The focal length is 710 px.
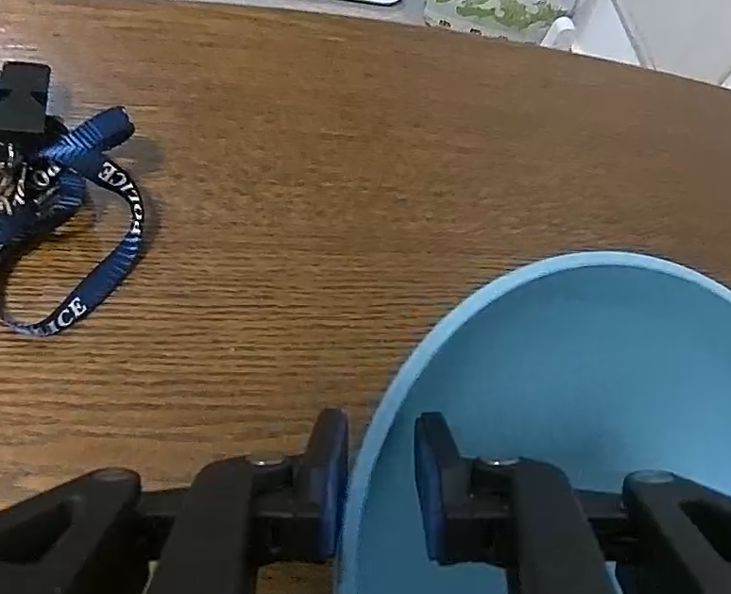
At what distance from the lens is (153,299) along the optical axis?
23.3 cm

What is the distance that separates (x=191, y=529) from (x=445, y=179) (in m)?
0.227

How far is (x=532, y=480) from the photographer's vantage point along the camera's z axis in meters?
0.100

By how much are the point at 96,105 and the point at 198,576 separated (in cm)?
23.7

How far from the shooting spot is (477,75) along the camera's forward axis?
324mm

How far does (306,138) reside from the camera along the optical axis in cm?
28.0

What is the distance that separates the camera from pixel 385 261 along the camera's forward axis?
263 mm

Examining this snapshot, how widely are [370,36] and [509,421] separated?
205mm

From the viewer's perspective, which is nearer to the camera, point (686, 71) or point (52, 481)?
point (52, 481)

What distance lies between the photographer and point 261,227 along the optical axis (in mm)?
256

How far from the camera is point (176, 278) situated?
0.238 metres

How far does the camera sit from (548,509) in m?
0.089

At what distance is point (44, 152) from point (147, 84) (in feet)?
0.243

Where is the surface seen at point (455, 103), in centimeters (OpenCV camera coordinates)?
(4.1, -8.8, 31.0)

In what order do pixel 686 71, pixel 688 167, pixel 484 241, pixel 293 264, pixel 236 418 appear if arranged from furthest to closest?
1. pixel 686 71
2. pixel 688 167
3. pixel 484 241
4. pixel 293 264
5. pixel 236 418

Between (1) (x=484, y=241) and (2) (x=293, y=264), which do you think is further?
(1) (x=484, y=241)

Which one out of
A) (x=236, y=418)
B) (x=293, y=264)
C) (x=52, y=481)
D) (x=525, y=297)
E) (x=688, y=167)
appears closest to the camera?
(x=525, y=297)

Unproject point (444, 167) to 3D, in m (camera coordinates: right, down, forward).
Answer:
(0.033, -0.054, 0.291)

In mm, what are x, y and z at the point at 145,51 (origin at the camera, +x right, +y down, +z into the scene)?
(-95, -105, 281)

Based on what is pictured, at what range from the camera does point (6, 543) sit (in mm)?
77

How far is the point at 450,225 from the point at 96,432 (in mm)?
155

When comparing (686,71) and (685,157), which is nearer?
(685,157)

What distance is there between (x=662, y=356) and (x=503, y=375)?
49 mm
